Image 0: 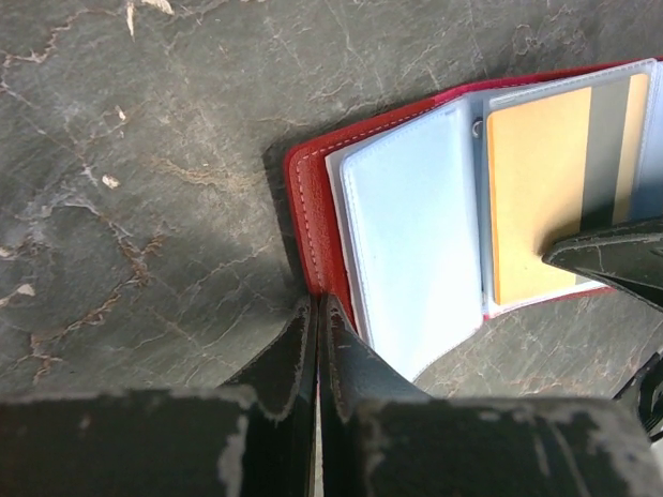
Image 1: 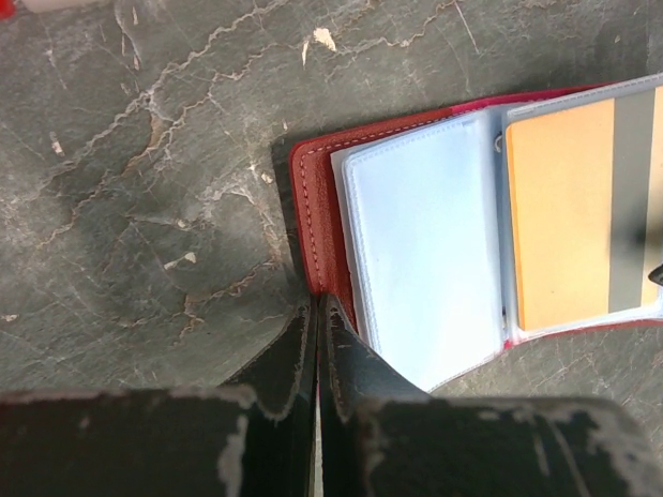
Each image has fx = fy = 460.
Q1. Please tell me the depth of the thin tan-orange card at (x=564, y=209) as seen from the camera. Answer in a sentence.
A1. The thin tan-orange card at (x=564, y=209) sits about 6.3 inches away.

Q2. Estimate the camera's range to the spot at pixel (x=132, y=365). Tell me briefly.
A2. Somewhere near 5.3 inches.

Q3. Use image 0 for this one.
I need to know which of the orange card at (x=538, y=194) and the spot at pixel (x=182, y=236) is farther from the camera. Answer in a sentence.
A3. The orange card at (x=538, y=194) sits farther back.

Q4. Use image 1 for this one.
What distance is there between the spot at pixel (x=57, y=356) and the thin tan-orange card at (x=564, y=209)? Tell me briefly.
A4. Close to 6.5 inches.

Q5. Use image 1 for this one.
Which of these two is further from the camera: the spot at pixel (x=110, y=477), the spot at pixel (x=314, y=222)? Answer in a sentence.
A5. The spot at pixel (x=314, y=222) is the farther one.

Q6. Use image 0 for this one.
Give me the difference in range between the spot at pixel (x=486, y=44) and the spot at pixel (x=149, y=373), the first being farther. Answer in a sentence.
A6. The spot at pixel (x=486, y=44) sits 1.2 inches further back.

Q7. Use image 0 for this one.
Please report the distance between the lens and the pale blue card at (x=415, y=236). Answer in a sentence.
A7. It's about 6.1 inches away.

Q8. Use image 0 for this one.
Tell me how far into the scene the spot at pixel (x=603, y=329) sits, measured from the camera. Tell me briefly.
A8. Maybe 11.5 inches.

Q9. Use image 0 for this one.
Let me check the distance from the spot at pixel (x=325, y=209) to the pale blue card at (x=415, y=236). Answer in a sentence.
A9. I'd say 1.4 inches.

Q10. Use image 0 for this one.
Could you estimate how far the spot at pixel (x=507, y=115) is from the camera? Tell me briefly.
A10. About 5.9 inches from the camera.

